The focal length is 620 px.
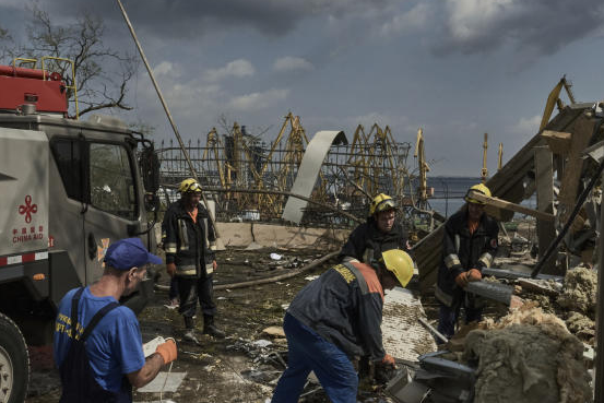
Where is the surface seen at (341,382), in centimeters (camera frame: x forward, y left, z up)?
(429, -28, -127)

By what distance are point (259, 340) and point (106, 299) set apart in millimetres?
4614

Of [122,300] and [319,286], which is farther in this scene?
[122,300]

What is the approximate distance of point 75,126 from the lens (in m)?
5.64

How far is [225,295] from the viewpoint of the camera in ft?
33.1

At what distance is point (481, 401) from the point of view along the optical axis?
10.5 feet

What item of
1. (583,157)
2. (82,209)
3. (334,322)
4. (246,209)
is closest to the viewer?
(334,322)

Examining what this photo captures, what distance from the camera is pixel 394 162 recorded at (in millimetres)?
17963

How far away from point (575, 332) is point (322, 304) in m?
2.34

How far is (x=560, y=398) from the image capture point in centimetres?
304

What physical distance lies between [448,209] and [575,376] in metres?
15.2

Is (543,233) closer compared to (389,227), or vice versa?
(389,227)

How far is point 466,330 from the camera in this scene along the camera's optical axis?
4.76m

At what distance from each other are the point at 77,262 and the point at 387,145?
1328cm

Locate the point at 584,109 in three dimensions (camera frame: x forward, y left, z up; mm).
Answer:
(8516, -3896, 1257)

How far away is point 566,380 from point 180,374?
13.8ft

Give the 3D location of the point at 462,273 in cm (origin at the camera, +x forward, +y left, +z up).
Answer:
(609, -159, -72)

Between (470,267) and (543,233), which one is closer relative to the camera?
(470,267)

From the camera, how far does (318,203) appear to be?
13682 millimetres

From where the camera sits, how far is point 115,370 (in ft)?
9.40

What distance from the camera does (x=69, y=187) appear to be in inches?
213

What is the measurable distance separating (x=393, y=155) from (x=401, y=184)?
867mm

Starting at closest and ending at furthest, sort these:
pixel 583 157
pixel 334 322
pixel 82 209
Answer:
pixel 334 322 → pixel 82 209 → pixel 583 157
